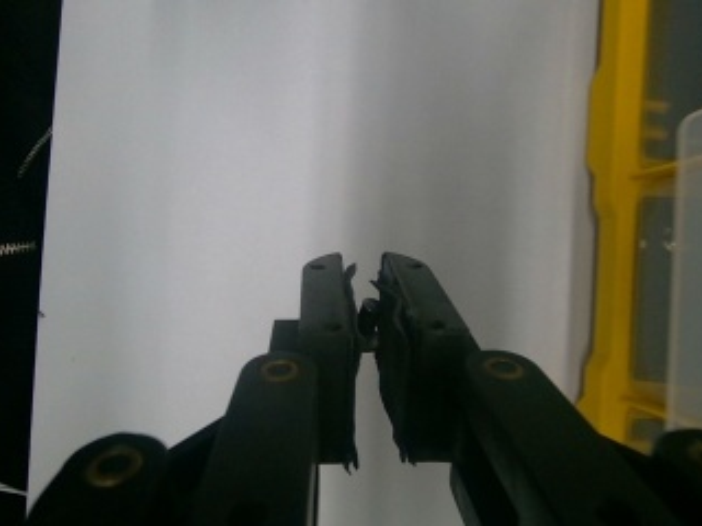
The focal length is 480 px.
Tell me if the surface at (244, 283) is beyond 20 in from the camera. (yes/no)
No
Depth reading at the surface at (477, 196)? Round it. Reply in plain English.
The depth of the surface at (477, 196) is 11 in.
So which is further, the surface at (510, 204) or the surface at (137, 121)? Reply in plain English.
Seen from the camera, of the surface at (510, 204) and the surface at (137, 121) the further one is the surface at (510, 204).
